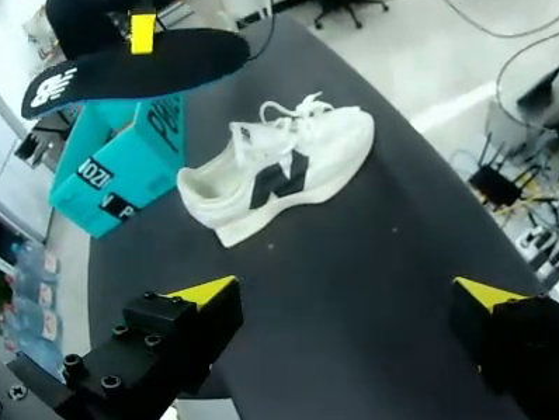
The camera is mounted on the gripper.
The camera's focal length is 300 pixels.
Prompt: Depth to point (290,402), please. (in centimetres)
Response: ~29.4 cm

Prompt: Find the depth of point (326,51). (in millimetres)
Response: ~616 mm

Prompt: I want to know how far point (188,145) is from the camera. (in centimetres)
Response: ~61.2 cm

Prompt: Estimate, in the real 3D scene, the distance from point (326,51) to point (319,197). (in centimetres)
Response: ~41.4 cm

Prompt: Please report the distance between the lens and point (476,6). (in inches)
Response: ~67.3 in

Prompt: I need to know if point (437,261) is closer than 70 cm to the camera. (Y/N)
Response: Y

